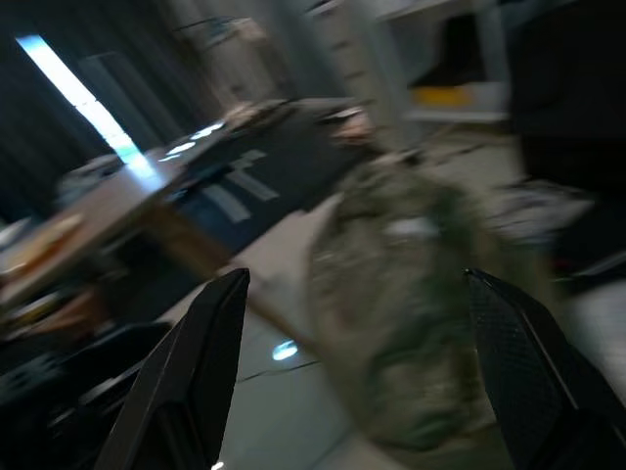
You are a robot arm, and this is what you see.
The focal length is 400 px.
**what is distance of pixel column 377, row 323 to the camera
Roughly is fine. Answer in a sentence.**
It's 665 mm away.

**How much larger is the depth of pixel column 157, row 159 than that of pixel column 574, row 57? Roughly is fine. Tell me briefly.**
Something like 198 mm.

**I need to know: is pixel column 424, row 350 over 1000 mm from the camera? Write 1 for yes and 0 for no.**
0

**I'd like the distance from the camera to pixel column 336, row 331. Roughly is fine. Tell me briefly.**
About 756 mm from the camera.

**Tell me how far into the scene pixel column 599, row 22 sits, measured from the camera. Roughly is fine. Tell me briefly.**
Depth: 929 mm.

